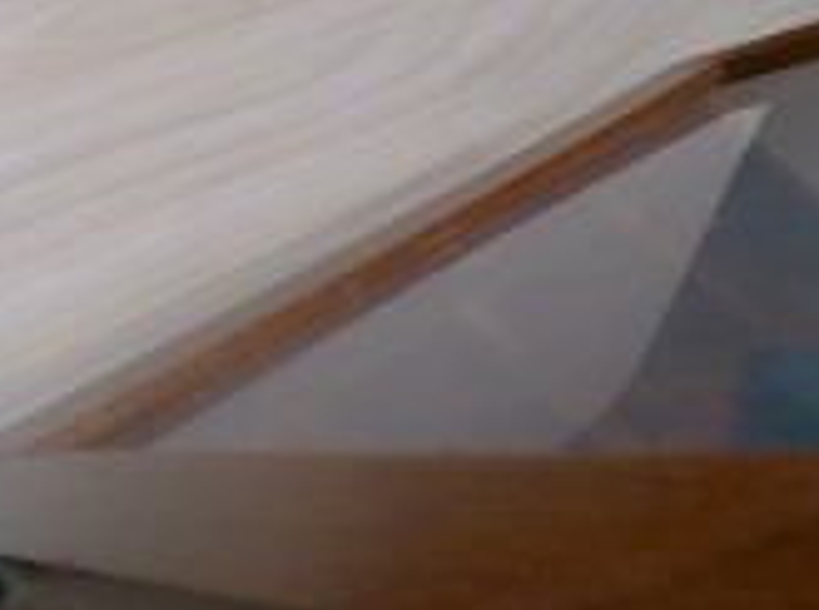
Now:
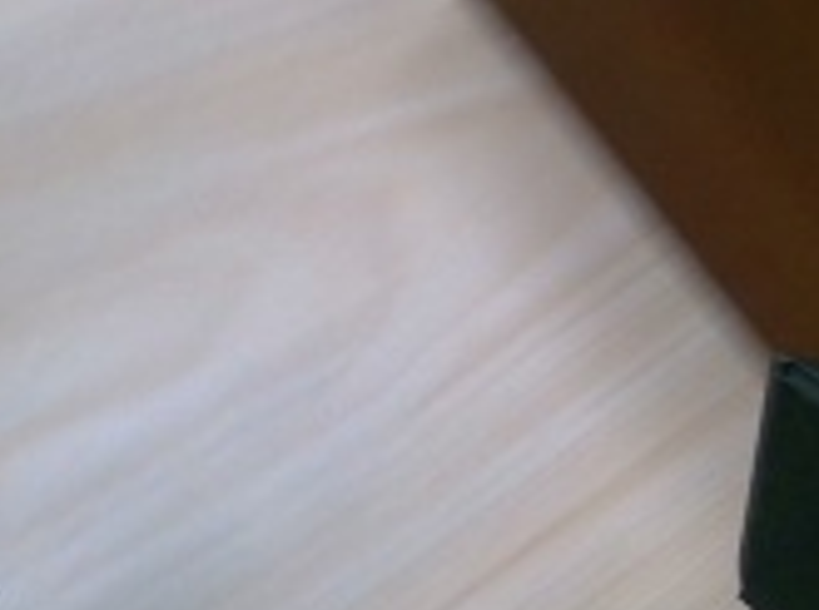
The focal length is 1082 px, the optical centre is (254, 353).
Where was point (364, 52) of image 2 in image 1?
out of view
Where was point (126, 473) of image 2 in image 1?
out of view
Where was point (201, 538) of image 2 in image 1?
out of view
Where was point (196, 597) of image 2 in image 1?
out of view
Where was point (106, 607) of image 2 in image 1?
out of view
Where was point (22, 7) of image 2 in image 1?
out of view
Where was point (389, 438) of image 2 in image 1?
out of view
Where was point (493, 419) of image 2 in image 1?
out of view
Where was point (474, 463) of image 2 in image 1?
out of view
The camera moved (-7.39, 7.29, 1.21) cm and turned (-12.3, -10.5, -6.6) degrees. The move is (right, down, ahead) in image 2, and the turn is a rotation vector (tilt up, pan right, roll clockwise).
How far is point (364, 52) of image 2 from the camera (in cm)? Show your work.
Match in image 1: out of view, so can't triangulate
Depth by eye ≈ 19.4 cm
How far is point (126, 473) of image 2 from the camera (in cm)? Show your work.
Match in image 1: out of view, so can't triangulate
Depth by eye ≈ 15.4 cm
